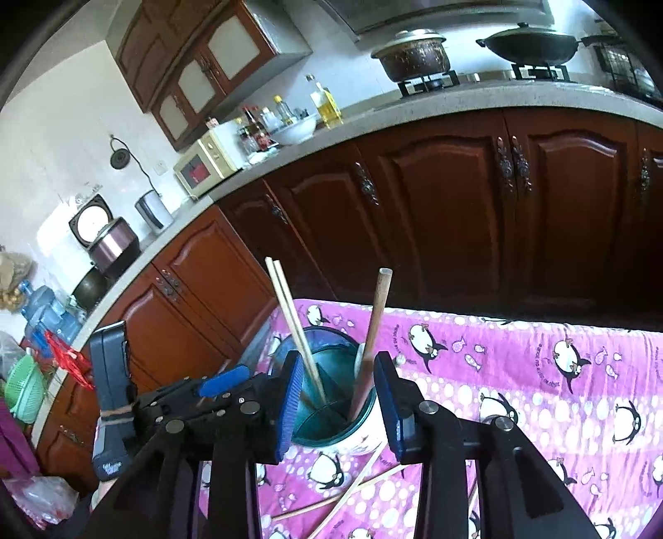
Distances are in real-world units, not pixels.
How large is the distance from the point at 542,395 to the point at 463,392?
0.104m

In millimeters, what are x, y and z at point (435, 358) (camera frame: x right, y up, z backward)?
(129, -82, -302)

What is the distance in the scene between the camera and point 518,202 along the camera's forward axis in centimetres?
50.0

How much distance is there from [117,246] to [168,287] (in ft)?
1.054

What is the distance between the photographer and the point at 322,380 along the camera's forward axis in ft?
0.930

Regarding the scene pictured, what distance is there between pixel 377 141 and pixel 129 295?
1.050 m

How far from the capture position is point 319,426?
251mm

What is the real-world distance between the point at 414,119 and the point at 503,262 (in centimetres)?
49.0

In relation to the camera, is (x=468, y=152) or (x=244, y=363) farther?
(x=244, y=363)

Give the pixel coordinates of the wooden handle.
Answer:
[373, 340]

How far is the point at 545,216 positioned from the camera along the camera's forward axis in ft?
1.562

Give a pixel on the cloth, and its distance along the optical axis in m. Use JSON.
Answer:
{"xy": [539, 373], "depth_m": 0.212}

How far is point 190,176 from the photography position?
1.257m

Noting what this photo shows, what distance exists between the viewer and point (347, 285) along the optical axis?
1.117m

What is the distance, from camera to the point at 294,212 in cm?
91.8

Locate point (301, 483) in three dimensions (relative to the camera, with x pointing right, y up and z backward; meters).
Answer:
(-0.043, -0.253, -0.273)

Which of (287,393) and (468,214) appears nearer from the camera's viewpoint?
(287,393)

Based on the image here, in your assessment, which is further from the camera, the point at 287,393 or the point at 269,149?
the point at 269,149

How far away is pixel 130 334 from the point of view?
80.2 centimetres
